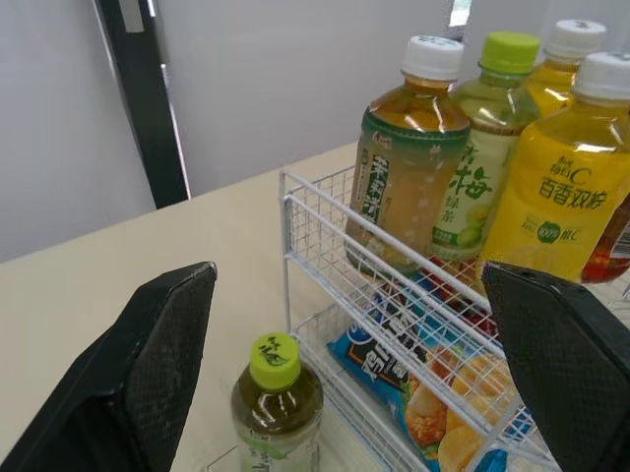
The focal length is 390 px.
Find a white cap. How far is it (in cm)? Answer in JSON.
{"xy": [431, 56], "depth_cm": 19.7}
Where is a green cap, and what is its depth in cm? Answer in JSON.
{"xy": [274, 358], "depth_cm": 22.8}
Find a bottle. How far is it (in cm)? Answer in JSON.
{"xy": [277, 393], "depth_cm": 23.5}
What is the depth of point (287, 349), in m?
0.234
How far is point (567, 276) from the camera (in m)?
0.226
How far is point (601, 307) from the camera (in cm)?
7.0
